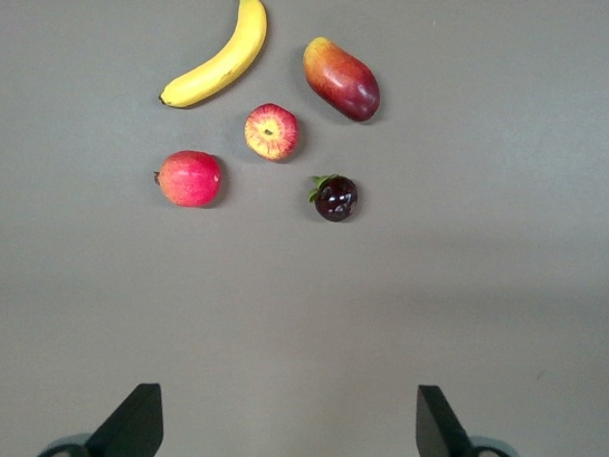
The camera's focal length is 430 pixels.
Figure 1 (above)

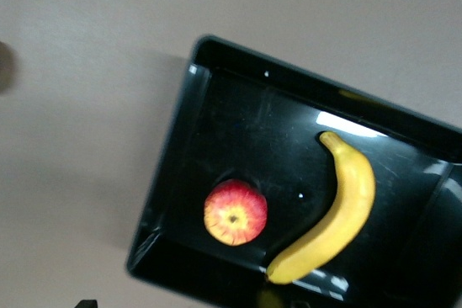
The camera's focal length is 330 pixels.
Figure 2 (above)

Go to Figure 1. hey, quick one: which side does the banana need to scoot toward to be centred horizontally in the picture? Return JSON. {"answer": "right"}
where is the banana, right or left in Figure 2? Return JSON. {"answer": "right"}
